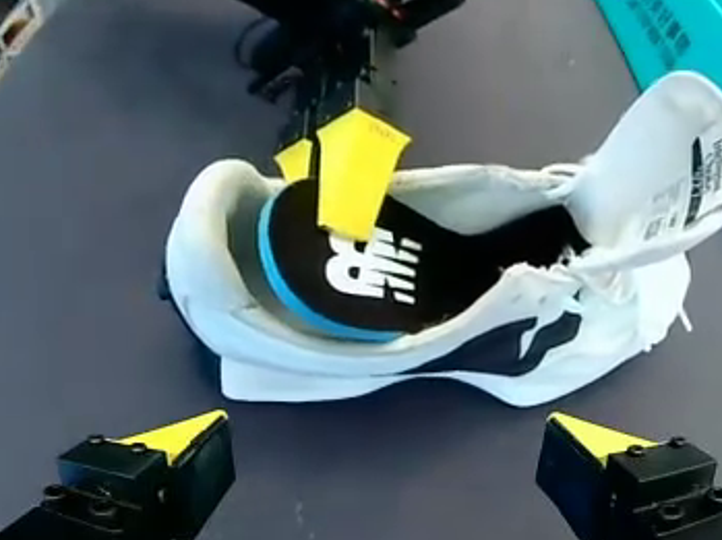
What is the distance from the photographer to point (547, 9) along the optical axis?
406mm

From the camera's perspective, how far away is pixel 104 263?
0.751ft

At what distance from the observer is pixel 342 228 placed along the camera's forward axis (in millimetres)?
140

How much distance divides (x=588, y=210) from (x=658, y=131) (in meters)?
0.05

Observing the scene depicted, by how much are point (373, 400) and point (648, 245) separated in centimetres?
15.3

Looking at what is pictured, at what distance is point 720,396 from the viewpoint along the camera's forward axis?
24.1cm

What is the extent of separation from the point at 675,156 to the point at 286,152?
14.8 centimetres

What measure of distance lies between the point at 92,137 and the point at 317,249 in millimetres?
238

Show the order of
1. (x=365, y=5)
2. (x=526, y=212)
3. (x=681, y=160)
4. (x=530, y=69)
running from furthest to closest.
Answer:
1. (x=530, y=69)
2. (x=526, y=212)
3. (x=365, y=5)
4. (x=681, y=160)

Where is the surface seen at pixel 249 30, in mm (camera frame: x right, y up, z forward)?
(-98, 203, 323)

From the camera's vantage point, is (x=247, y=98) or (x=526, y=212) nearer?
(x=526, y=212)

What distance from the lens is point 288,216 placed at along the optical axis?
13.7 cm

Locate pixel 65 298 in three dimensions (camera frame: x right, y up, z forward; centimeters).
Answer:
(-17.7, -1.8, 21.7)

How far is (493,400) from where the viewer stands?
0.23 meters

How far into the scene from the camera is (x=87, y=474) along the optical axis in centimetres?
6.3

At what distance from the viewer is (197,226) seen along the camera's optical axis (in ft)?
0.41

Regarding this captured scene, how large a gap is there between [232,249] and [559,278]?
0.367 feet

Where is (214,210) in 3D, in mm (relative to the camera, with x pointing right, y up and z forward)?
(-46, 18, 130)

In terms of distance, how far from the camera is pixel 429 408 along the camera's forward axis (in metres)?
0.22

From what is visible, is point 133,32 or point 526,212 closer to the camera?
point 526,212

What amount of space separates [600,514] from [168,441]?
9.3cm

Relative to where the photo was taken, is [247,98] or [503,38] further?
[503,38]

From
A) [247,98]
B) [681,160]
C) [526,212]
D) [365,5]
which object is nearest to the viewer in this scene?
[681,160]
